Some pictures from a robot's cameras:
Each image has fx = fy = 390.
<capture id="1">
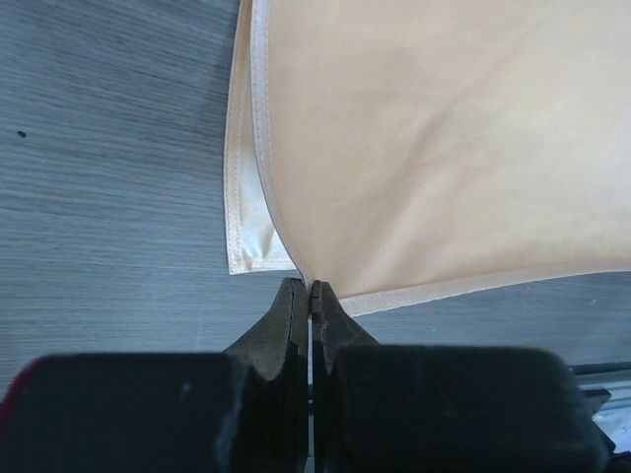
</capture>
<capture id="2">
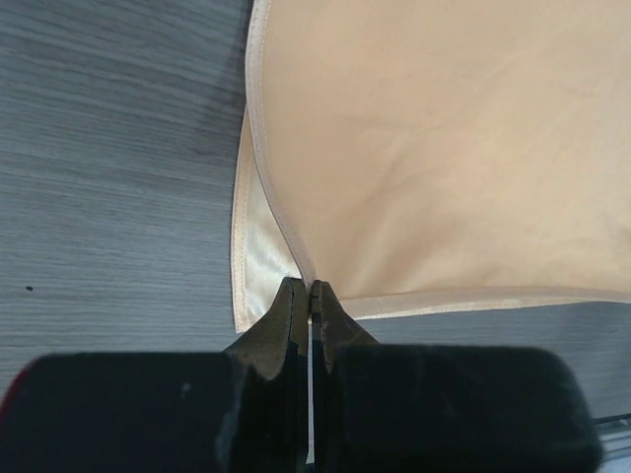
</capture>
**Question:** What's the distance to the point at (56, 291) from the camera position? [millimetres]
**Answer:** 188 millimeters

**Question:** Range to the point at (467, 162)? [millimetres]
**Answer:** 230 millimeters

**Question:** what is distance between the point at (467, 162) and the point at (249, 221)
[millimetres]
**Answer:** 133 millimeters

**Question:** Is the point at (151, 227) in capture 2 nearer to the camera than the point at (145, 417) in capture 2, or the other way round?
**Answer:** The point at (145, 417) in capture 2

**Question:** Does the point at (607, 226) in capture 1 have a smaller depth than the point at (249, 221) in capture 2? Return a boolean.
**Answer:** False

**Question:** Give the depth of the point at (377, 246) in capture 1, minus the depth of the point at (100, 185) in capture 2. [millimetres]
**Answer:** 58 millimeters

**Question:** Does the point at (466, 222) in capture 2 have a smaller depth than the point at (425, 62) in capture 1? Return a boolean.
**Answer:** False

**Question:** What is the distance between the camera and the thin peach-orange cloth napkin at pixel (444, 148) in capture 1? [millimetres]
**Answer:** 220 millimeters

